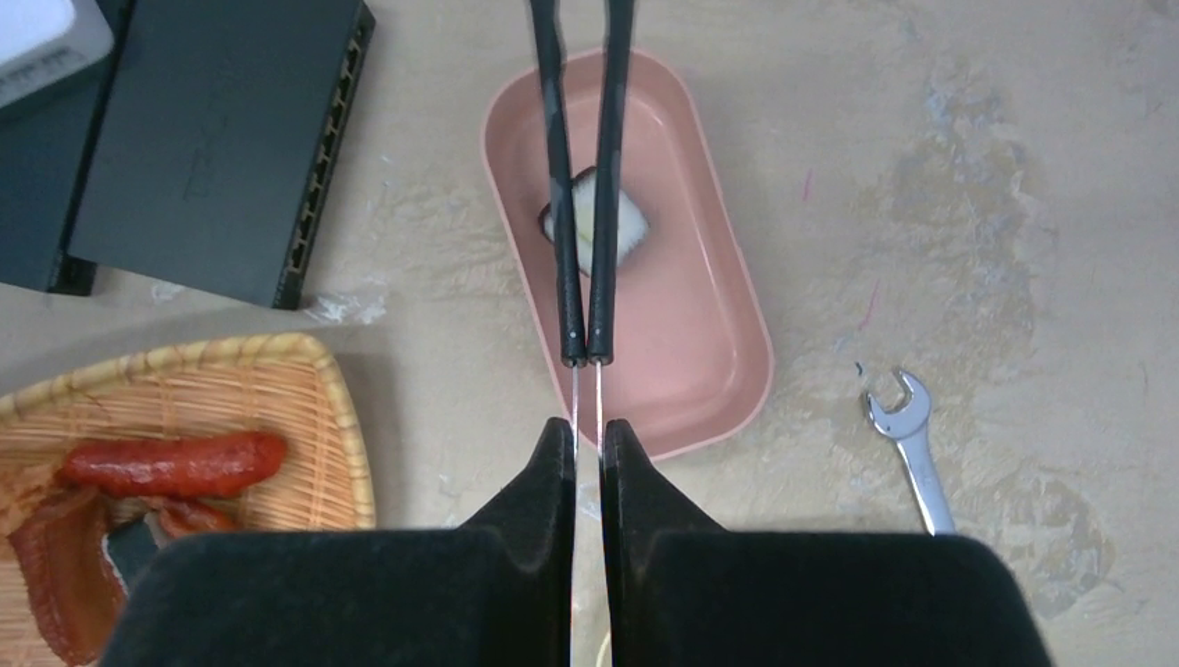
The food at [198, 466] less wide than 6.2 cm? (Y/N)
Y
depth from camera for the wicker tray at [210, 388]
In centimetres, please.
I'd estimate 28.7 cm.
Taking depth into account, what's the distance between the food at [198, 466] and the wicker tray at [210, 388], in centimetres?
I'd say 3.7 cm.
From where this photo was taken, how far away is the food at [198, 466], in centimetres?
About 27.5 cm from the camera.
